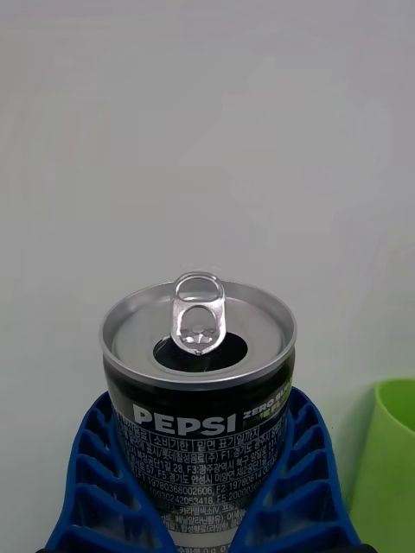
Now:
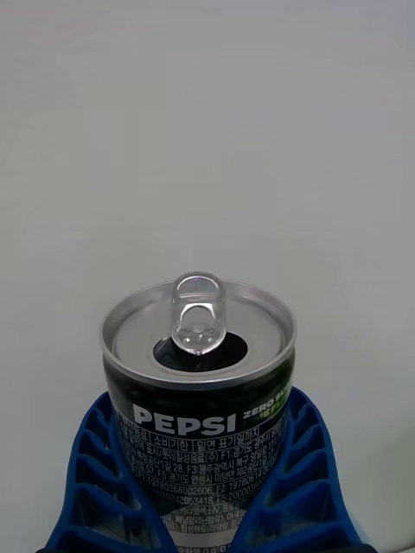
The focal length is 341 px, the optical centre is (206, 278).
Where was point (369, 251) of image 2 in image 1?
[292, 280]
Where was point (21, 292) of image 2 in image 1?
[82, 275]
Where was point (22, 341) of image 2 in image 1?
[74, 308]
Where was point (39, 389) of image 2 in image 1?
[76, 343]
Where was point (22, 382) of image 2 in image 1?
[66, 336]
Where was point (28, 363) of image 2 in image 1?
[74, 323]
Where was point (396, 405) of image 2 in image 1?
[308, 394]
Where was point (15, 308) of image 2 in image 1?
[76, 285]
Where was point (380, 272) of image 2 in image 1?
[299, 295]
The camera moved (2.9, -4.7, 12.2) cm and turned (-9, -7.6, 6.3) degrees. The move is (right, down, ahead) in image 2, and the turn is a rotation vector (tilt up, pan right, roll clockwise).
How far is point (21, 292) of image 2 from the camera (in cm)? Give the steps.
In image 1: (82, 275)
Lens distortion: small
Without the rotation = (82, 275) rotated by (9, 7.6, -6.3) degrees = (128, 233)
Disparity in x = 128 - 21 = 107 px
Pixels from centre = 128 - 206 = -78 px
Depth = (focal length * move right - pixels from centre * move ahead) / disparity = (341 * 2.9 - (-78) * 12.2) / 107 = (988.9 - (-951.6)) / 107 = 1940.5 / 107 = 18.1 cm
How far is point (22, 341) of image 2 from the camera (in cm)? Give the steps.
In image 1: (74, 308)
Lens distortion: small
Without the rotation = (74, 308) rotated by (9, 7.6, -6.3) degrees = (125, 265)
Disparity in x = 125 - 22 = 103 px
Pixels from centre = 125 - 206 = -81 px
Depth = (focal length * move right - pixels from centre * move ahead) / disparity = (341 * 2.9 - (-81) * 12.2) / 103 = (988.9 - (-988.2)) / 103 = 1977.1 / 103 = 19.2 cm
